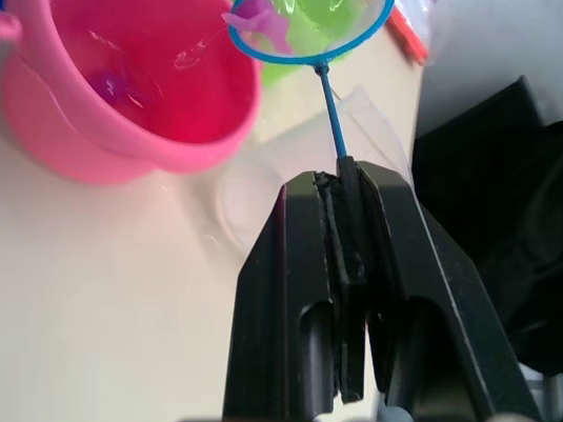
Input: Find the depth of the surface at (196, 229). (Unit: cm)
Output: Approximately 28.7cm.
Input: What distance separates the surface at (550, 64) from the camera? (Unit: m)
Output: Approximately 0.816m.
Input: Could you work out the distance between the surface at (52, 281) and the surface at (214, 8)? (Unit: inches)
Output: Approximately 6.6in.
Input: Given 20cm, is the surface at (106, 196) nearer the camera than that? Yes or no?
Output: No.
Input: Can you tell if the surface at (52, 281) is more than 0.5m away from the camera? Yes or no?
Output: No.
